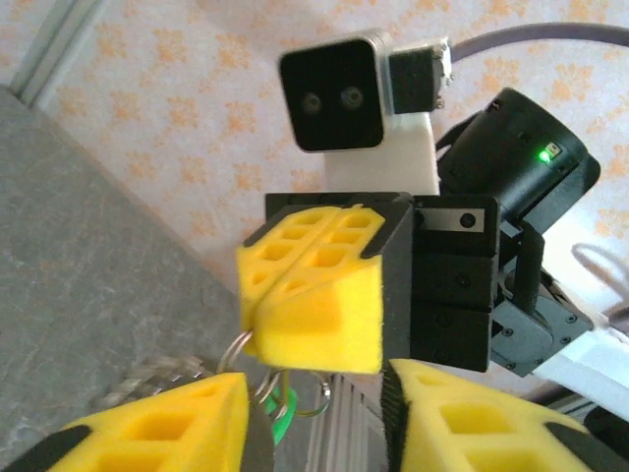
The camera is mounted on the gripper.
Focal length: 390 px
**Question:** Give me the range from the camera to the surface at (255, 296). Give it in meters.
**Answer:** I'd say 0.101 m.

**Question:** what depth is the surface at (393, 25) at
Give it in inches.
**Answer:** Looks like 20.4 in.

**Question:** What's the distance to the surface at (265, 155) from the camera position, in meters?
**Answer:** Close to 0.616 m.

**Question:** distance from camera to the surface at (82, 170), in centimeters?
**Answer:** Maybe 58.9 cm.

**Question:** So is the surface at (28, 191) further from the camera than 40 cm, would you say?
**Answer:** yes

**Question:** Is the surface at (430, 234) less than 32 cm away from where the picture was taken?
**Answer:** yes

